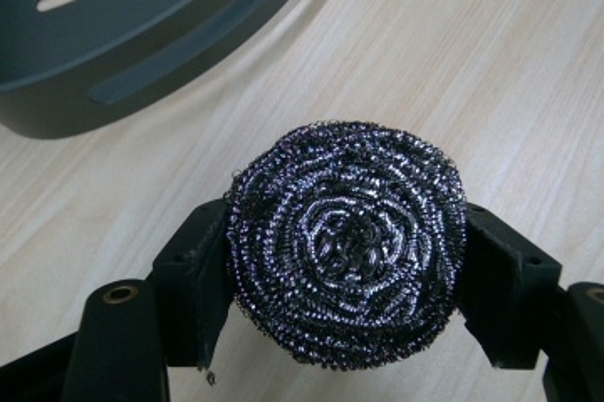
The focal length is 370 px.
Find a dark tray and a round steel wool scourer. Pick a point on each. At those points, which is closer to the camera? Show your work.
Dark tray: pixel (57, 71), depth ≈ 12.4 cm
Round steel wool scourer: pixel (346, 230), depth ≈ 8.0 cm
Compare the depths: 8.0 < 12.4
Answer: round steel wool scourer
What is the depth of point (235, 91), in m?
0.17
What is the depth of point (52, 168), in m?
0.16
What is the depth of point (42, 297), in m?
0.15
